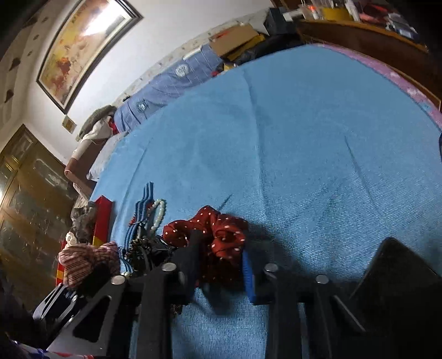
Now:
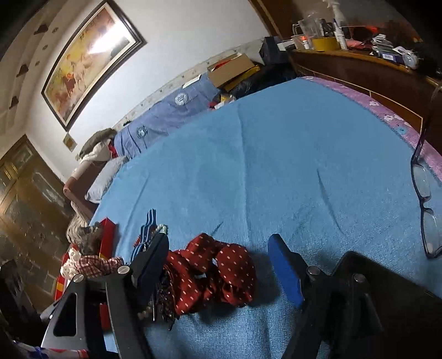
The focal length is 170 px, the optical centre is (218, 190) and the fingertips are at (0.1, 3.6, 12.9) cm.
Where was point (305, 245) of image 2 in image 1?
[337, 226]
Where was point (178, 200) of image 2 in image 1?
[179, 172]
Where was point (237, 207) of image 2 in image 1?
[249, 178]
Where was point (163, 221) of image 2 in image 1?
[161, 195]
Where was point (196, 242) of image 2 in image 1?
[197, 219]
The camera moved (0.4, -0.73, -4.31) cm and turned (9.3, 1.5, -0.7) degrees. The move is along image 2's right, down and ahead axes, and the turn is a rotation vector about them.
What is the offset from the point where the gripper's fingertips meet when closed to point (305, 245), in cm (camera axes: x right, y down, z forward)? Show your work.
Same point in image 1: (337, 226)
Lens distortion: too large to triangulate
Estimated depth ≈ 14.5 cm
Right of the camera ≈ 8.6 cm
Down from the camera ≈ 5.4 cm
Offset = (right, down, depth) − fingertips = (8.6, 5.4, 14.5) − (0.1, 3.6, 12.9) = (8.5, 1.8, 1.6) cm
Is that point where the fingertips would close? no
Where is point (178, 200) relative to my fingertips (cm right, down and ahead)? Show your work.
Same point in image 1: (179, 172)
Lens distortion: small
Corrected for the turn = (179, 172) rotated by (-9.3, -1.5, 0.7) degrees = (175, 199)
Parallax in x = 175 − 178 = -3 px, too small to triangulate
Estimated depth ≈ 29.8 cm
Right of the camera = (x − centre x) × depth / focal length = (178 − 218) × 29.8 / 170 = -7.0 cm
Down from the camera = (y − centre y) × depth / focal length = (200 − 190) × 29.8 / 170 = 1.8 cm
Offset = (right, down, depth) − fingertips = (-7.0, 1.8, 29.8) − (0.1, 3.6, 12.9) = (-7.1, -1.8, 16.9) cm
Is that point where the fingertips would close? no
